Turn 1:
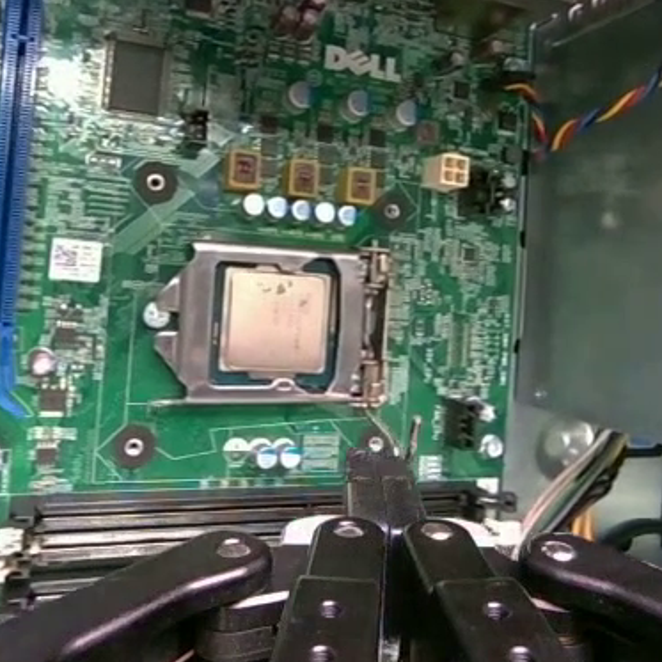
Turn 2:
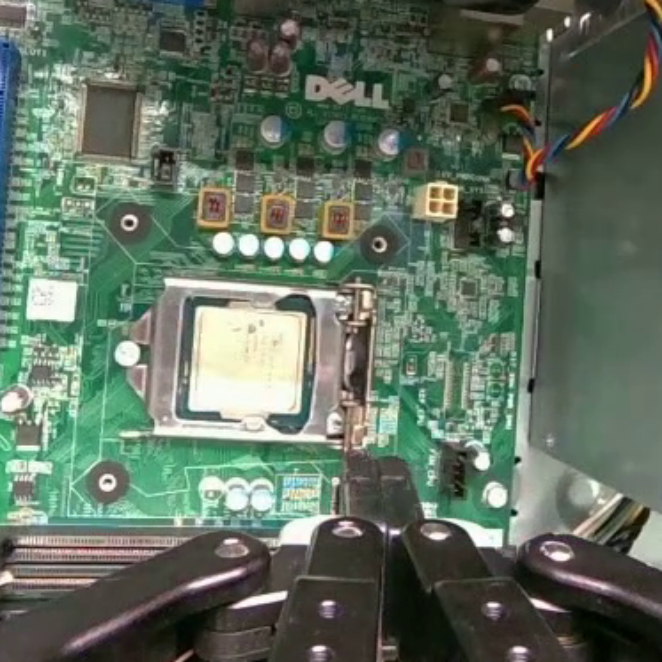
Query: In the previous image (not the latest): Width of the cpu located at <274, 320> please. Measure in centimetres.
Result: 3.3
